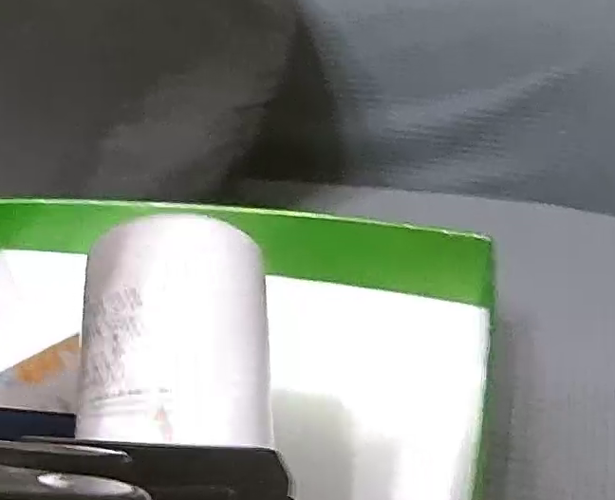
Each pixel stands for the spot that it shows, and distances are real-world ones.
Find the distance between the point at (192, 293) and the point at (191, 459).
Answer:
0.038 meters
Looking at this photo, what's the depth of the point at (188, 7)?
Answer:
0.346 meters
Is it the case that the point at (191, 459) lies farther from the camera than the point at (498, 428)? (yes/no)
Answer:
no
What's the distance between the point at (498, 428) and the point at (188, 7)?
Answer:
0.295 meters
